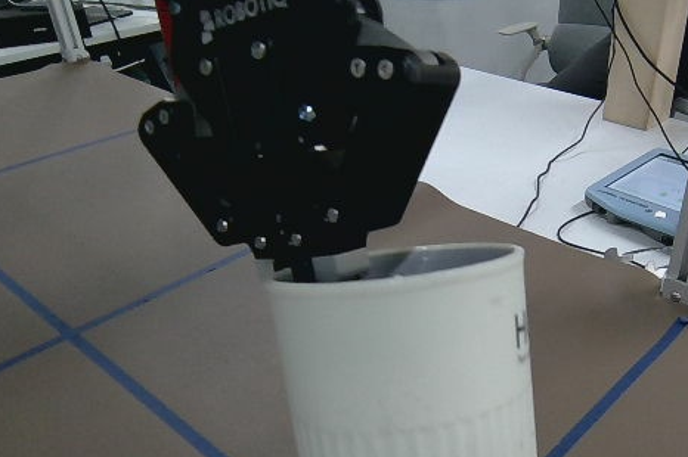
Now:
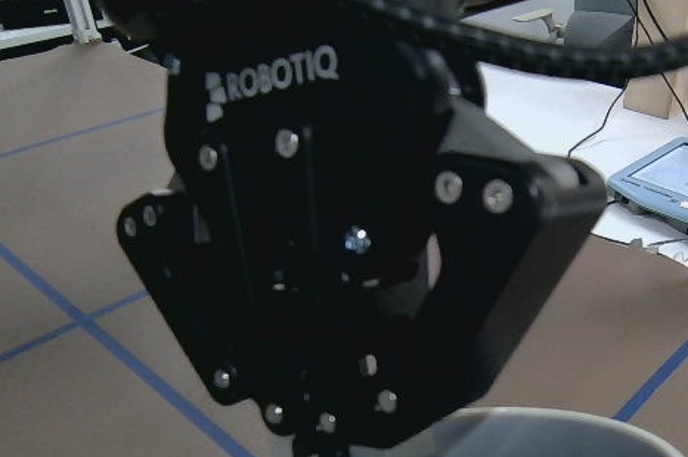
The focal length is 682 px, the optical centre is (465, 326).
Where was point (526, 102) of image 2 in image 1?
[508, 115]
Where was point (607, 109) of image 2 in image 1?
[586, 121]
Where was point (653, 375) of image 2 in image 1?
[620, 379]
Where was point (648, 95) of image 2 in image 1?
[627, 106]
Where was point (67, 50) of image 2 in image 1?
[55, 69]
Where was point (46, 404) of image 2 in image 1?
[34, 415]
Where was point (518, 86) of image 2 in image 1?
[501, 99]
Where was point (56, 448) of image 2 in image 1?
out of view
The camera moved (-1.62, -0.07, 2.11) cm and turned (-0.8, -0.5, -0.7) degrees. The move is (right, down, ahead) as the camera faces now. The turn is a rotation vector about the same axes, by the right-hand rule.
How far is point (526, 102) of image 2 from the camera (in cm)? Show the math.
Same point in image 1: (508, 115)
Lens distortion: small
Corrected for the turn = (508, 115) rotated by (0.8, 0.5, 0.7) degrees = (517, 105)
Parallax in x = 517 − 526 = -9 px, too small to triangulate
Estimated depth ≈ 127.7 cm
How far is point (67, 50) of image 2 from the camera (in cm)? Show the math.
Same point in image 1: (55, 69)
Lens distortion: small
Corrected for the turn = (55, 69) rotated by (0.8, 0.5, 0.7) degrees = (64, 54)
Parallax in y = 54 − 50 = 4 px, too small to triangulate
Estimated depth ≈ 118.1 cm
